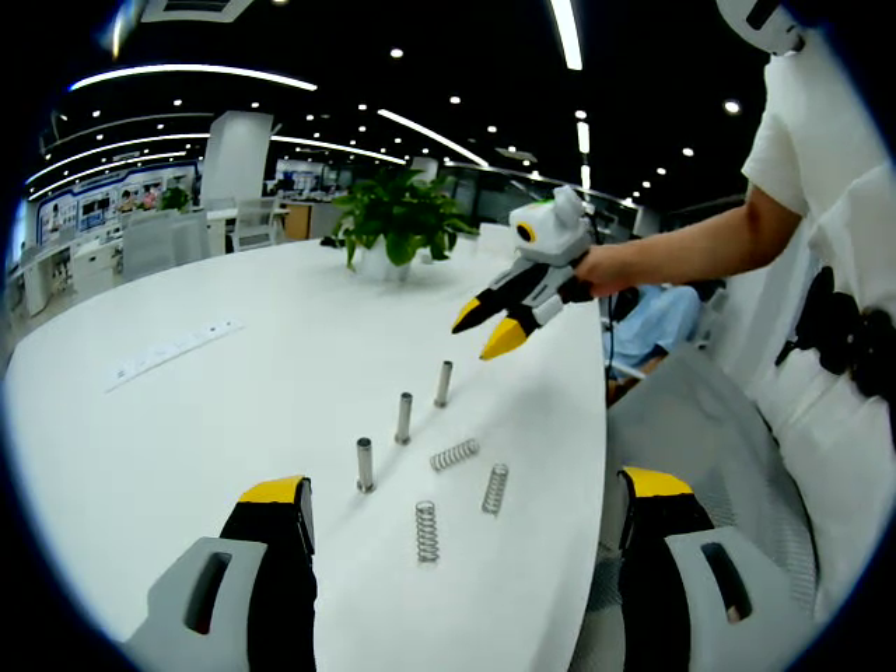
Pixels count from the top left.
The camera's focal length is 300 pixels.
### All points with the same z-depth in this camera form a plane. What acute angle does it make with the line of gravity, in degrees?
26

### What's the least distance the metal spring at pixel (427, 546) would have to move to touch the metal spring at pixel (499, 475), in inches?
1.7

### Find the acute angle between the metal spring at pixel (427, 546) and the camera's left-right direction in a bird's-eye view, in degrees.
84

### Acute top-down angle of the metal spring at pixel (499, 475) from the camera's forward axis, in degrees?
14

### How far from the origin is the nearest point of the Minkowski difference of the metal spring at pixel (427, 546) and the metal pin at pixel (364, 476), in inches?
1.5

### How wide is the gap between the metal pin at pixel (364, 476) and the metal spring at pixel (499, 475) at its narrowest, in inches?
3.8

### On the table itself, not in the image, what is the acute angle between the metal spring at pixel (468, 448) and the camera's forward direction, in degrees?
51

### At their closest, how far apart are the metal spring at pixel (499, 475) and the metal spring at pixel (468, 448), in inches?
1.2

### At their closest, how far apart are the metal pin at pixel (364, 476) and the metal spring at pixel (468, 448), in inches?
2.5

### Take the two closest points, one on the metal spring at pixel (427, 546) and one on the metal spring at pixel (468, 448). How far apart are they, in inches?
1.6

